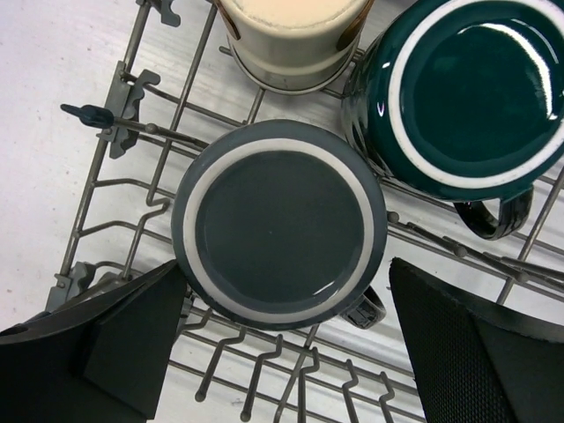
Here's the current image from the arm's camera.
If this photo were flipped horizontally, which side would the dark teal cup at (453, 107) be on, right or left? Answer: left
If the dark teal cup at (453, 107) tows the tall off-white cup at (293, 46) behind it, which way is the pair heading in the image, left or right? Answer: right
